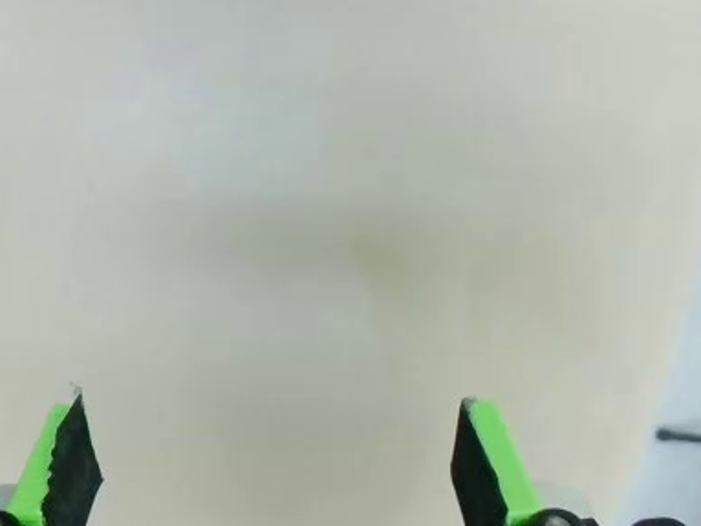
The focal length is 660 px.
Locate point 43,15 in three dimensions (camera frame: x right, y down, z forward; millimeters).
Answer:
(-152, -125, 292)

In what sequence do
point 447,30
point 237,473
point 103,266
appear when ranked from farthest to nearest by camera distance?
point 237,473 → point 103,266 → point 447,30

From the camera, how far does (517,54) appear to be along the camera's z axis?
31.0cm

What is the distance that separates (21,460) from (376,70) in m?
0.308

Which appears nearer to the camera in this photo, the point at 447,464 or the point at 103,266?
the point at 103,266

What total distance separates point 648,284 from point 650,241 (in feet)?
0.082

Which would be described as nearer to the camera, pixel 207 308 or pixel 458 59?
pixel 458 59

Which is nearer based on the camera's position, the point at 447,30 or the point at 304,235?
the point at 447,30

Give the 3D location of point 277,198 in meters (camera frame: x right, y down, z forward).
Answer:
(-0.036, -0.031, 0.324)

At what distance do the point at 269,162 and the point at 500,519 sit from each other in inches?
9.48

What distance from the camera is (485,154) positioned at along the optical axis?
1.060 ft

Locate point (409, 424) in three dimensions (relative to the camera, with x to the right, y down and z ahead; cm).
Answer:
(3.4, 8.9, 36.2)

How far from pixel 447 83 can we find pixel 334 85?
0.055 m

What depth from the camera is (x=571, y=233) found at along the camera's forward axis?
1.103 feet

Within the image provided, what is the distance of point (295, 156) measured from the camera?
31.9cm

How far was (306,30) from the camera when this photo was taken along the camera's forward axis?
0.993 ft

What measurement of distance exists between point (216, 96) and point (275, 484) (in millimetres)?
219

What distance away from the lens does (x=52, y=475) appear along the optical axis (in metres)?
0.109

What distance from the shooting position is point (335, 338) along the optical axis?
34.6cm

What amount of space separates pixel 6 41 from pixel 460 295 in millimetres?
270

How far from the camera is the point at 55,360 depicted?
1.127 ft

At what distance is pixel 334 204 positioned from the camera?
1.071 ft

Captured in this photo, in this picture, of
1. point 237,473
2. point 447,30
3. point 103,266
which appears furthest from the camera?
point 237,473
